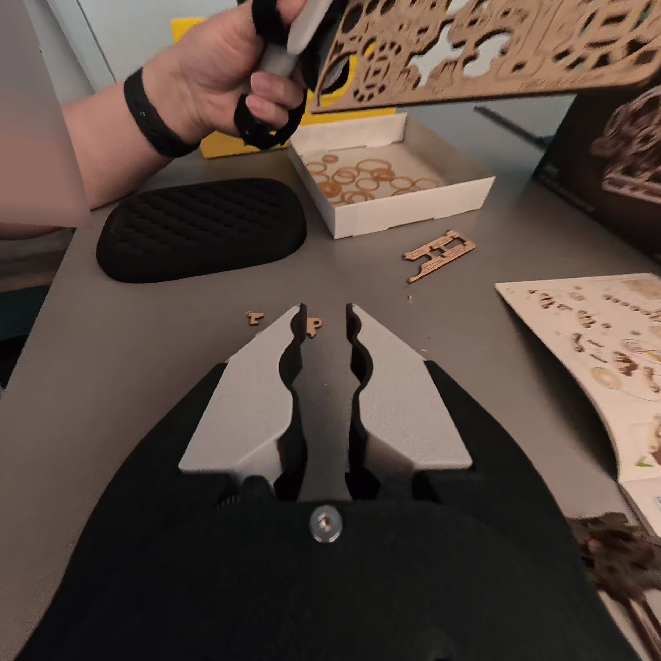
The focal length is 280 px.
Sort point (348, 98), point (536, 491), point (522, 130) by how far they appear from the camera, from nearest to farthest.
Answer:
1. point (536, 491)
2. point (348, 98)
3. point (522, 130)

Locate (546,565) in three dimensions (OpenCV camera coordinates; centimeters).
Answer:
(3.8, 4.1, 4.8)

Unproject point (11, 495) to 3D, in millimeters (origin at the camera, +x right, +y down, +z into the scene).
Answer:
(-165, 85, 144)

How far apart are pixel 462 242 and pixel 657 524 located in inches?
8.87

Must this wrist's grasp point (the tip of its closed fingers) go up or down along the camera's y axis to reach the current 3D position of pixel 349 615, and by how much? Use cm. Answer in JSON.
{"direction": "down", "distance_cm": 5.5}

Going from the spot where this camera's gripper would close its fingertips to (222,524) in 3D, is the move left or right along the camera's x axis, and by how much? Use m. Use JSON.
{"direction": "left", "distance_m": 0.018}

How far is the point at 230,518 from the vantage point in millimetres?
51

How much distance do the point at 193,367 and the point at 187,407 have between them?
12.2 centimetres

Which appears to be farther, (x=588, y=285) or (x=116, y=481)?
(x=588, y=285)

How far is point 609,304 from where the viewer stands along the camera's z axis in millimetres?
213

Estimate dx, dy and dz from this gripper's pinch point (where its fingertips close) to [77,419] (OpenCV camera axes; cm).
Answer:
(-15.1, 6.7, 1.4)

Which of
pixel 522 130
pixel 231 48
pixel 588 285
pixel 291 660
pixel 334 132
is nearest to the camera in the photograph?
pixel 291 660

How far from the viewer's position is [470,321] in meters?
0.212

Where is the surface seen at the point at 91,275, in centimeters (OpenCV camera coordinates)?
(-20.6, -4.8, 23.9)

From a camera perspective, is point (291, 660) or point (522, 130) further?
point (522, 130)

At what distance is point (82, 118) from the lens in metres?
0.258

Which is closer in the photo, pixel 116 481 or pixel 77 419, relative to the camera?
pixel 116 481

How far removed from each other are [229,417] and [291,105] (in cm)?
27.1

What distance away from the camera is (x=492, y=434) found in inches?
2.77

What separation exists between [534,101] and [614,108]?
35.1 centimetres

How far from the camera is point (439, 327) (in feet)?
0.683

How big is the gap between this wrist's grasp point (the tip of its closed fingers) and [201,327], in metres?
0.110

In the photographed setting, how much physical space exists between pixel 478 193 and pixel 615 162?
0.118 m

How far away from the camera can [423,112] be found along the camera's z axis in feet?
1.542

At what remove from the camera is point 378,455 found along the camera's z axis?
0.228 ft

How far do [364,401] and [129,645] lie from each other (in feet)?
0.197

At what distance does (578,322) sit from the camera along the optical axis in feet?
0.655
